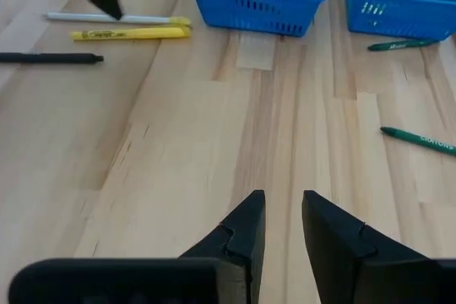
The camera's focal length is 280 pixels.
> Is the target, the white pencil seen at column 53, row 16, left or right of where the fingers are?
Left.
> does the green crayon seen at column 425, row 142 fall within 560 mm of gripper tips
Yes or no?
Yes.
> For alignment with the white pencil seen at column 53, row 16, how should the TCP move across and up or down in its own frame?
Left 26.4 cm; up 9.6 cm.
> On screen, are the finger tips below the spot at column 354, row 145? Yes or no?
Yes.
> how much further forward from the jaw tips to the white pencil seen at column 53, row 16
Roughly 27.4 cm.
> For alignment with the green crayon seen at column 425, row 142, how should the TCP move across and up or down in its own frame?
Right 15.2 cm; down 2.9 cm.
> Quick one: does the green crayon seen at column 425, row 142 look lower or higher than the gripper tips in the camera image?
Higher.
